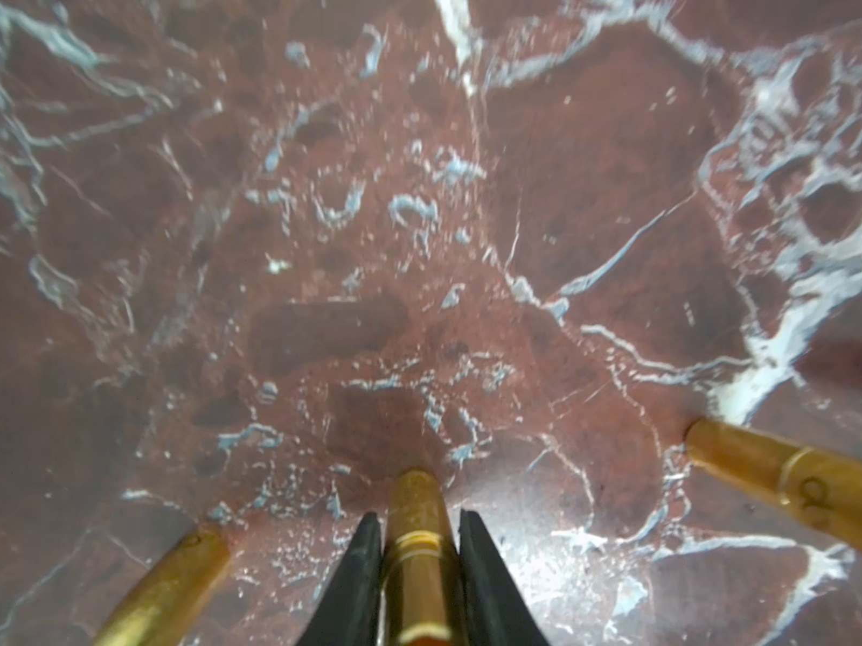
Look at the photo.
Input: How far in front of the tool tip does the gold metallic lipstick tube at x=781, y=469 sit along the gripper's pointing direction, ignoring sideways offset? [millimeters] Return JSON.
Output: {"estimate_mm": 8}
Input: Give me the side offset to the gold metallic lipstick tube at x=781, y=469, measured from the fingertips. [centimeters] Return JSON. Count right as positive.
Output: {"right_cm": 10}
